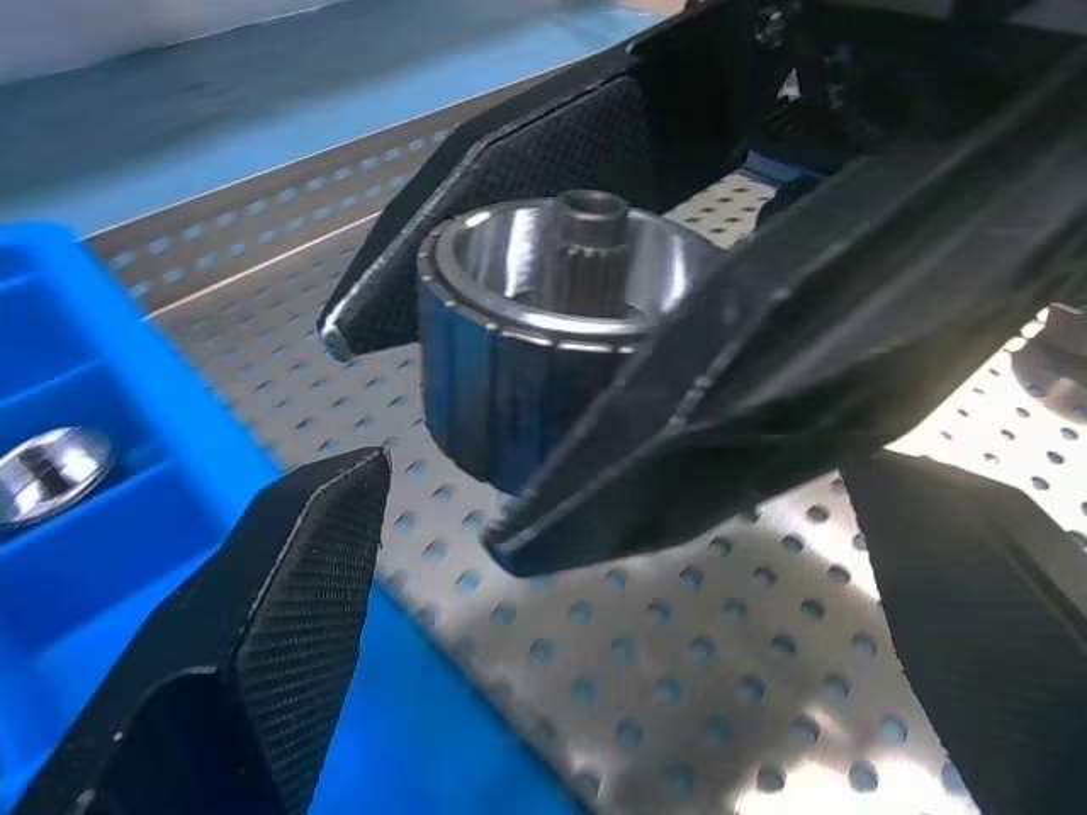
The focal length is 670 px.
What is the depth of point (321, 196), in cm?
32.6
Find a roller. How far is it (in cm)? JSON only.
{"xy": [559, 338], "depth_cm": 7.2}
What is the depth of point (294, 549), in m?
0.071
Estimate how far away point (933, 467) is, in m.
0.084
